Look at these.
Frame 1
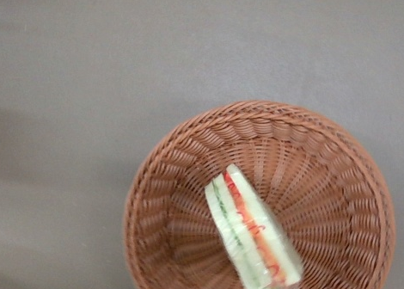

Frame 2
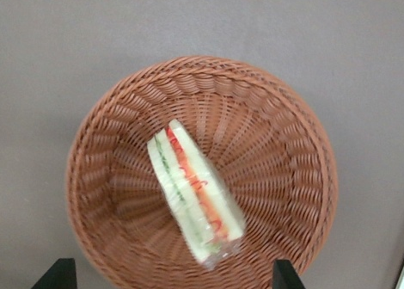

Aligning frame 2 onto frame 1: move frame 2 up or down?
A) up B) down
B

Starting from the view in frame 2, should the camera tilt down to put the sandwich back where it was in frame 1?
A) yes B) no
B

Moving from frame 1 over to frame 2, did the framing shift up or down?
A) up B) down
B

